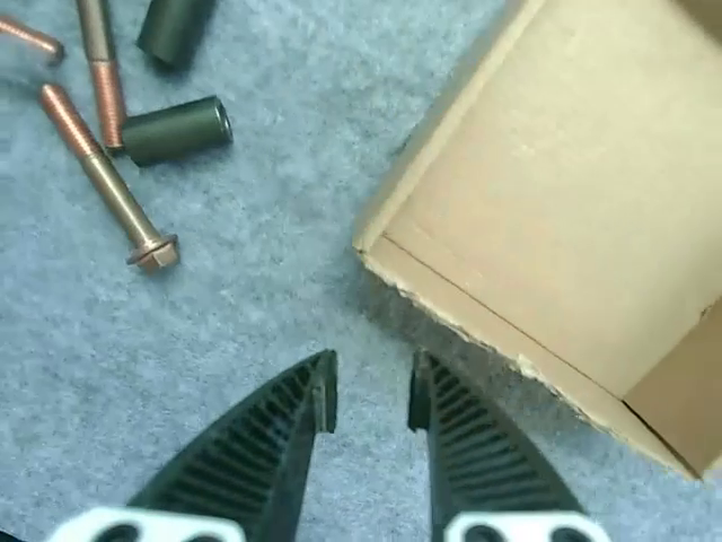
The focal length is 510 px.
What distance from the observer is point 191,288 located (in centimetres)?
20.6

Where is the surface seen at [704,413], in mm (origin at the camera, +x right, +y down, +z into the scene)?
(125, 54, 192)

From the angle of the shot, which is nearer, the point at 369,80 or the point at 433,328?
the point at 369,80

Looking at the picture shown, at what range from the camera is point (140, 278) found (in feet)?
0.67

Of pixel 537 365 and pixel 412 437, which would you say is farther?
pixel 412 437

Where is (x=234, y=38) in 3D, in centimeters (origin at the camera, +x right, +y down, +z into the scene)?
(-5.0, -8.4, 18.3)

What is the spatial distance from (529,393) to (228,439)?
165 millimetres

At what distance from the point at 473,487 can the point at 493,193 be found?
138 mm

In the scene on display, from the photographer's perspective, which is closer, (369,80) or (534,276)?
(369,80)

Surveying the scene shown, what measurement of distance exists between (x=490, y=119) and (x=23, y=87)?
17.2cm

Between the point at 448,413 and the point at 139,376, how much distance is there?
0.16m

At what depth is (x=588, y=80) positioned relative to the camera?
0.19m

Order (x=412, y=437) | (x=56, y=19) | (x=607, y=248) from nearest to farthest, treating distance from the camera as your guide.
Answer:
(x=56, y=19)
(x=607, y=248)
(x=412, y=437)

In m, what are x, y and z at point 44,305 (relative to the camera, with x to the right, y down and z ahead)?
(-0.133, 0.013, 0.205)

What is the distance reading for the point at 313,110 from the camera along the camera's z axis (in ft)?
0.62

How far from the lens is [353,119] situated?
0.631ft

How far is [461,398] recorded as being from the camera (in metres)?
0.11

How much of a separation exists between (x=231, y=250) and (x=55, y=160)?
2.81 inches

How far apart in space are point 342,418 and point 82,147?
0.15 m

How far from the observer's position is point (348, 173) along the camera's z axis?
0.647ft

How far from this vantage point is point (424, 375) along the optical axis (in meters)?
0.12

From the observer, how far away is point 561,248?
0.682 ft

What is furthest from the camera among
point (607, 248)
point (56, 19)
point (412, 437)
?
point (412, 437)
